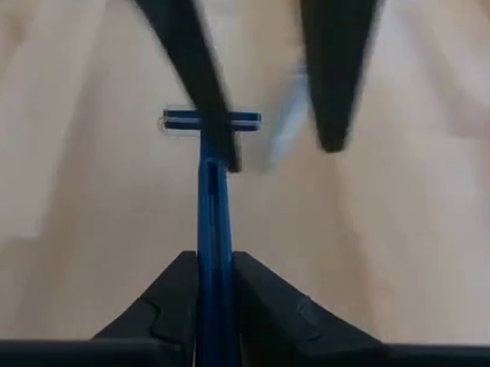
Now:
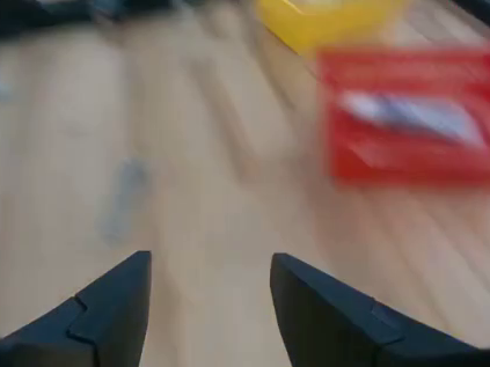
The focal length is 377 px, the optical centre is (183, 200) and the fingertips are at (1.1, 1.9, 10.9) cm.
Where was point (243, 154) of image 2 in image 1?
[459, 96]
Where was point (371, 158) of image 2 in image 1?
out of view
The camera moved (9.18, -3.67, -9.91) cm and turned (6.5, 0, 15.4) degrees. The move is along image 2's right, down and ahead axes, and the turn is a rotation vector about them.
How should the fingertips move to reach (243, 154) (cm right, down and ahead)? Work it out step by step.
Same point in image 1: (459, 96)
Lens distortion: small
With the camera's turn undone = (459, 96) rotated by (-6.5, 0, -15.4) degrees = (419, 74)
Disparity in x = 419 − 243 = 176 px
Pixels from centre = 419 − 183 = 236 px
Depth = (focal length × move right − pixels from centre × move ahead) ÷ disparity = (377 × 9.18 − 236 × (-9.91)) ÷ 176 = (3460.86 − (-2338.76)) ÷ 176 = 5799.62 ÷ 176 = 33.0 cm
Right of the camera = (x − centre x) × depth ÷ focal length = (243 − 183) × 33.0 ÷ 377 = 5.3 cm
Down from the camera = (y − centre y) × depth ÷ focal length = (154 − 200) × 33.0 ÷ 377 = -4.0 cm
From the fingertips = (right, down, depth) − fingertips = (5.3, -4.0, 33.0) − (1.1, 1.9, 10.9) = (4.2, -5.9, 22.1) cm
Between the fingers? no
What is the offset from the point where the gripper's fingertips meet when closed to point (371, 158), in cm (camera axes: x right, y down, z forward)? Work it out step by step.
Same point in image 1: out of view, so can't triangulate
Depth ≈ 25.9 cm
Right of the camera = (x − centre x) × depth ÷ focal length = (371 − 183) × 25.9 ÷ 377 = 12.9 cm
Down from the camera = (y − centre y) × depth ÷ focal length = (158 − 200) × 25.9 ÷ 377 = -2.9 cm
From the fingertips = (right, down, depth) − fingertips = (12.9, -2.9, 25.9) − (1.1, 1.9, 10.9) = (11.8, -4.8, 15.0) cm
Between the fingers? no
